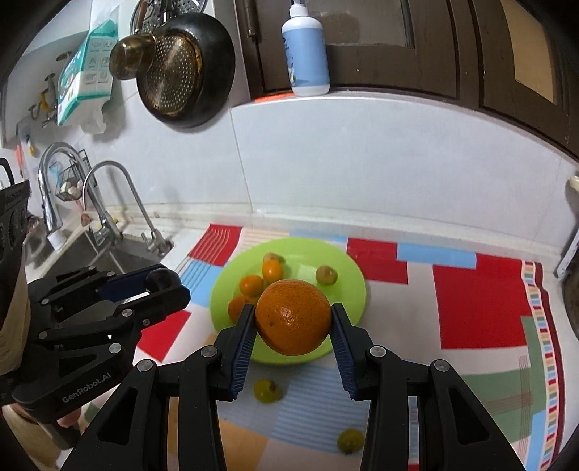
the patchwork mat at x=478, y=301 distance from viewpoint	24.7 cm
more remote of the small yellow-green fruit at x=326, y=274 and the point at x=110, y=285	the small yellow-green fruit at x=326, y=274
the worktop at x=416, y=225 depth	32.7 cm
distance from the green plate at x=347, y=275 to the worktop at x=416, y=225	15.0 cm
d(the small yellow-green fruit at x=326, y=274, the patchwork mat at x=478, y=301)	24.8 cm
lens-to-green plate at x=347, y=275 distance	30.9 cm
